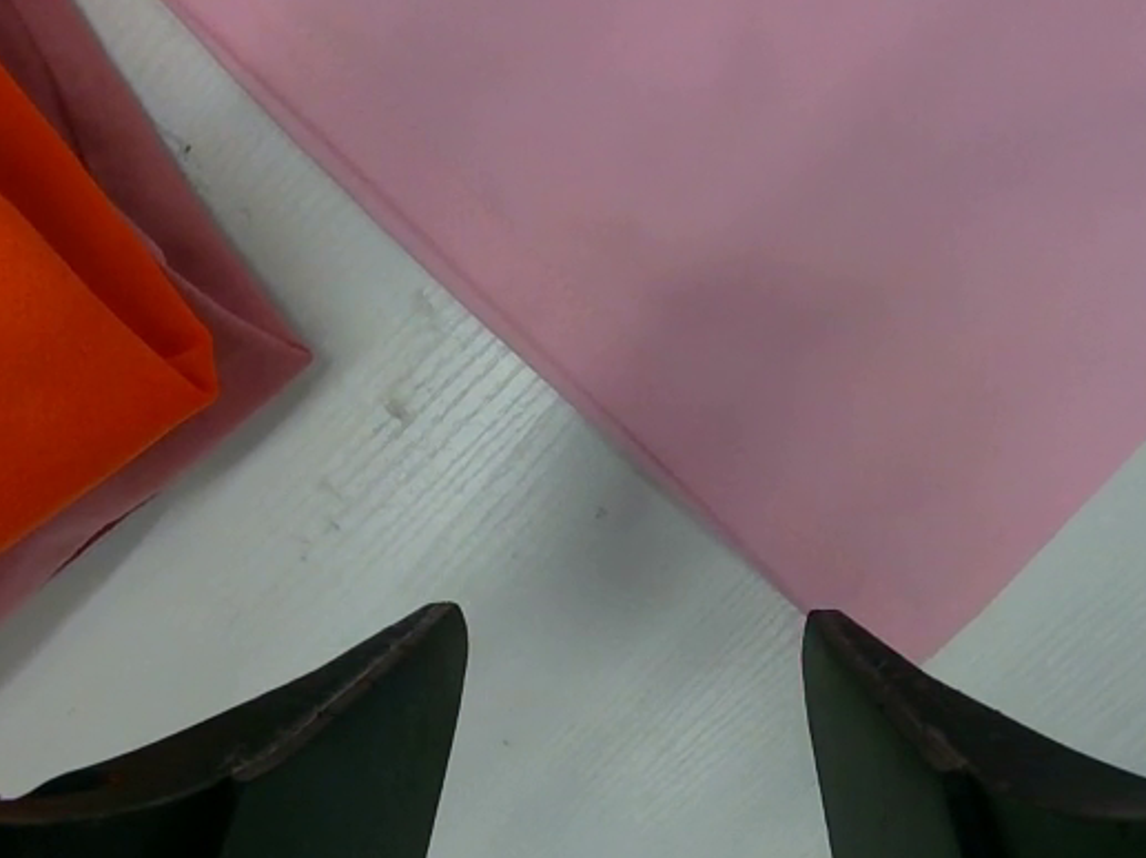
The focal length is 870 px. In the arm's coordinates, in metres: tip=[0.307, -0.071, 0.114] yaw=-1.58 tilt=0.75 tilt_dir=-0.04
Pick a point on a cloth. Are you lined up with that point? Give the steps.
Cloth: at (883, 256)
Where the gripper would land if lowered straight down: (637, 539)
Offset right in the picture ≈ 0.066 m
Offset up in the picture ≈ 0.079 m
Picture right, in the arm's axes = (cos(yaw), sin(yaw)) = (cos(-1.58), sin(-1.58)) = (-0.009, -1.000)
Picture up, in the arm's axes = (-sin(yaw), cos(yaw)) = (1.000, -0.009)
Move = offset right × picture right + offset up × picture up = 0.066 × (-0.009, -1.000) + 0.079 × (1.000, -0.009) = (0.078, -0.067) m
New position = tip + move = (0.307, -0.071) + (0.078, -0.067) = (0.385, -0.138) m
Length of the move = √(0.078² + (-0.067)²) = 0.103 m
Lined up (within 0.02 m)? 0.103 ≥ 0.02, so no
